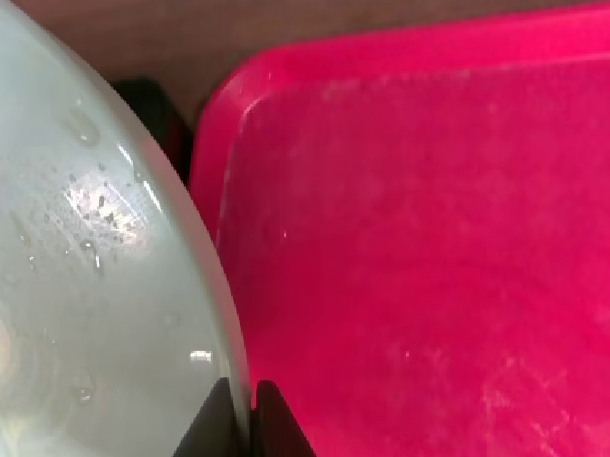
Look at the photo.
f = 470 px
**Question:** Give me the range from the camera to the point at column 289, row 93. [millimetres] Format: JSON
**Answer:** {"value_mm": 254}

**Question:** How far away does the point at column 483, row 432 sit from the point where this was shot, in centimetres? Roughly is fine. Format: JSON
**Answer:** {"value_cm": 19}

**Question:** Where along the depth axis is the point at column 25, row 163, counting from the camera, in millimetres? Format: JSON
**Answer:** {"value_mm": 99}

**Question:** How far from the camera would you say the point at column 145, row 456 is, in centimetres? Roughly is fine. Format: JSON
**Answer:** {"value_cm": 11}

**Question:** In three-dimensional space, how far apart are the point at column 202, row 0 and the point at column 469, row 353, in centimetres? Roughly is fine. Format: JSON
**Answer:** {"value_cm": 26}

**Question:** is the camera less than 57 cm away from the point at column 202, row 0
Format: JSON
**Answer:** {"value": true}

